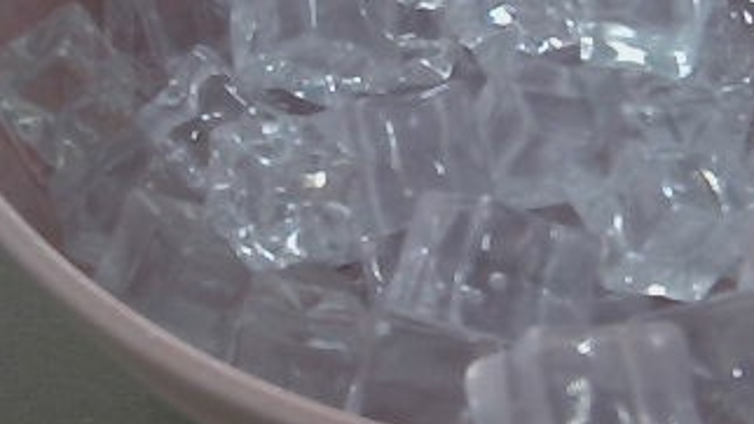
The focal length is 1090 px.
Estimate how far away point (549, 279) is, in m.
0.16
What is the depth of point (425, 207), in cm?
16.9
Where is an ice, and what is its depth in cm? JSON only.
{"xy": [485, 270], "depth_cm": 16.3}
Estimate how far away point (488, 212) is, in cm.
16.5
